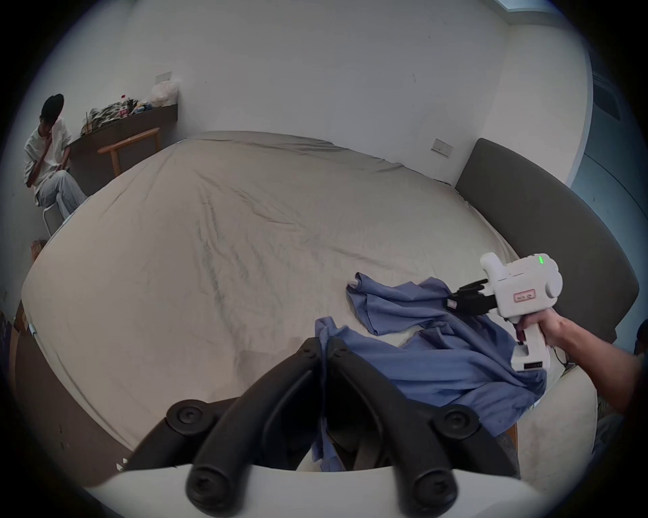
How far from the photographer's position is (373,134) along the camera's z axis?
3.560 ft

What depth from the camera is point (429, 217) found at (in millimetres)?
630

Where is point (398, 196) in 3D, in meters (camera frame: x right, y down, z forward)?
(0.291, -0.246, 0.691)

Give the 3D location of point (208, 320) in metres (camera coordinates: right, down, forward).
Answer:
(-0.156, 0.082, 0.221)

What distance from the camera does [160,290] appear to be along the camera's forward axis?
0.736ft

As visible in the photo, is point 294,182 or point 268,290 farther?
point 294,182

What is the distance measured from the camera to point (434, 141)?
1.071 meters

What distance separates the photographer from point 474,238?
633mm

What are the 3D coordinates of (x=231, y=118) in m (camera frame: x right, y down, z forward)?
(-0.642, -0.968, 0.985)

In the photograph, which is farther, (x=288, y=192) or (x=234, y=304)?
(x=288, y=192)

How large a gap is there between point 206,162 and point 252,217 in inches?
17.63

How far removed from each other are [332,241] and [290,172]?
14.54 inches

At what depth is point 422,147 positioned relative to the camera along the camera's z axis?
3.666 ft

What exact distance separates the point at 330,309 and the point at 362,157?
104.9cm

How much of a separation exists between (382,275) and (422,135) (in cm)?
127.9

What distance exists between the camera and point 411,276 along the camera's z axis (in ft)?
1.228

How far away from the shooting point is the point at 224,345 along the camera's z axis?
0.670 ft

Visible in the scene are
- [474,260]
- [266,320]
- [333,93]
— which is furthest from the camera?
[333,93]

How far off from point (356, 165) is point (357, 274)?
757 millimetres

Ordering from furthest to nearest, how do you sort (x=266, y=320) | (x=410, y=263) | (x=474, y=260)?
(x=474, y=260)
(x=410, y=263)
(x=266, y=320)

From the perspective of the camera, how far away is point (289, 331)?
0.241 metres

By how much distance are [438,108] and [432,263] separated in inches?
49.71

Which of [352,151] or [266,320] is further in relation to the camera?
[352,151]
